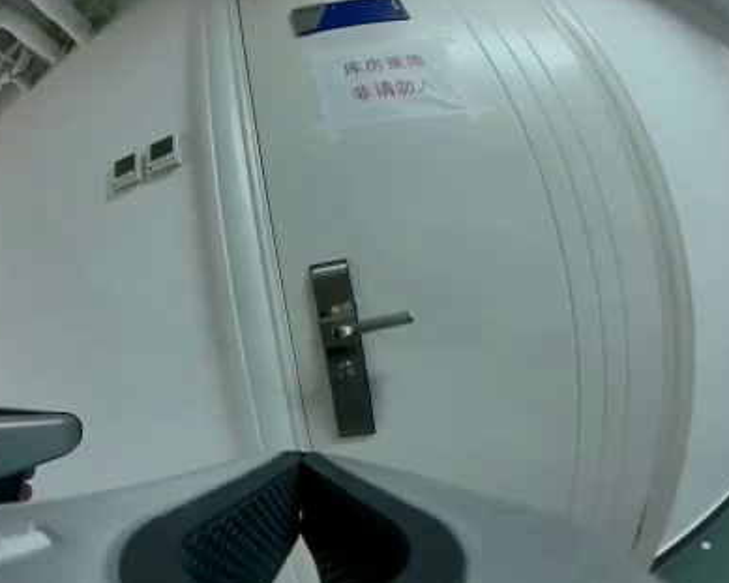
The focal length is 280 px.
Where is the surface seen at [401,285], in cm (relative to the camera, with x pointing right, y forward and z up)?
(6.8, 52.1, 1.0)

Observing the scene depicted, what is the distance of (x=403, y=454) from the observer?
0.501 m

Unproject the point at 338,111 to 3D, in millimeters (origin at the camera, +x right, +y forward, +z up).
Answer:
(-42, 539, 374)

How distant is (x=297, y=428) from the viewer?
0.492m

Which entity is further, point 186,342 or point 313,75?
point 313,75

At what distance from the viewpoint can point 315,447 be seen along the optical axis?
0.495m

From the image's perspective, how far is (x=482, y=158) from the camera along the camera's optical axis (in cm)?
54.6

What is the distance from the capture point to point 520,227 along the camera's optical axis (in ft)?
1.770

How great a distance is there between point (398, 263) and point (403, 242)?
4.0cm

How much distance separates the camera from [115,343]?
47.2 centimetres

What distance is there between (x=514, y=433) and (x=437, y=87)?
2.387 feet

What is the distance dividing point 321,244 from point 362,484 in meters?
0.473

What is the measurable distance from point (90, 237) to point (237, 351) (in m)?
0.490

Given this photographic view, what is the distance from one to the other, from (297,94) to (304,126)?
89 mm

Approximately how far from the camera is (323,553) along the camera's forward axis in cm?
8.0

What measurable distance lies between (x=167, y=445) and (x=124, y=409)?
0.136 m

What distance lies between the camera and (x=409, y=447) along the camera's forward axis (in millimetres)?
503

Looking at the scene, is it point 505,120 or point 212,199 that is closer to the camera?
point 212,199

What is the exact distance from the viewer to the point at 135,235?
0.492 metres

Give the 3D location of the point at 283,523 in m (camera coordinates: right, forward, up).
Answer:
(-0.026, 0.081, -0.085)
